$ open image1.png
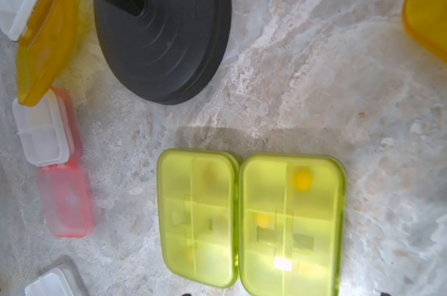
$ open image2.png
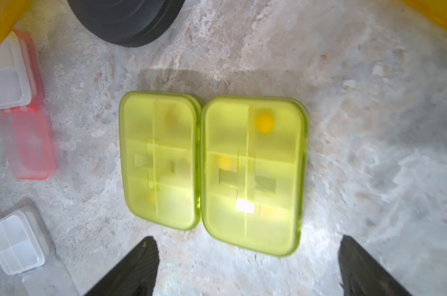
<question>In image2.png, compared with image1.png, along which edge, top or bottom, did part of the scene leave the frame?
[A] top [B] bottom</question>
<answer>[A] top</answer>
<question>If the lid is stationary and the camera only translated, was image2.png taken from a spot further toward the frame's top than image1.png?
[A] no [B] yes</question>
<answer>[A] no</answer>
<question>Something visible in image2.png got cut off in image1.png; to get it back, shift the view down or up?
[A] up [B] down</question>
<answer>[B] down</answer>
